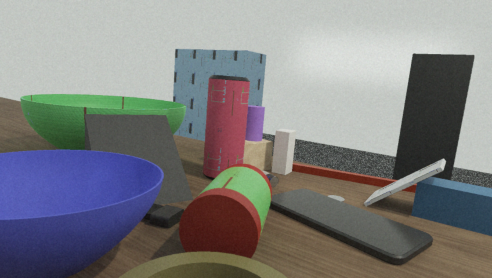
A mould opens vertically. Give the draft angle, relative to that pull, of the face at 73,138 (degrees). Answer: 37
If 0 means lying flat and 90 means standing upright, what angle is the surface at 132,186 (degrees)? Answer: 59
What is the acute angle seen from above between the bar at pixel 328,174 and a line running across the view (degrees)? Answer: 22
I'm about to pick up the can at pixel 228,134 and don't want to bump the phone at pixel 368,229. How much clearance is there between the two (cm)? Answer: 7
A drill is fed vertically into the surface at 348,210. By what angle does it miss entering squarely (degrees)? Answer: 0
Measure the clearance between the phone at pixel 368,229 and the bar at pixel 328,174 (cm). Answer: 10
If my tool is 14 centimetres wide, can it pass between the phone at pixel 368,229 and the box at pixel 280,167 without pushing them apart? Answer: Nope
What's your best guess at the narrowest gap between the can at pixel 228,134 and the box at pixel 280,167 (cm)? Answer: 5
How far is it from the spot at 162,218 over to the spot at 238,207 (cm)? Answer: 10
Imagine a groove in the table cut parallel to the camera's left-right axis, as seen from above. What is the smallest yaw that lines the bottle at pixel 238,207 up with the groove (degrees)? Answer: 80
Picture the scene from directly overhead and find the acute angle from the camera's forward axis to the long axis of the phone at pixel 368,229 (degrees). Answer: 42
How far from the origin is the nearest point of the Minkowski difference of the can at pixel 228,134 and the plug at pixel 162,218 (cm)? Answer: 12
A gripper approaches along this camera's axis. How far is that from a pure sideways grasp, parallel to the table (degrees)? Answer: 10
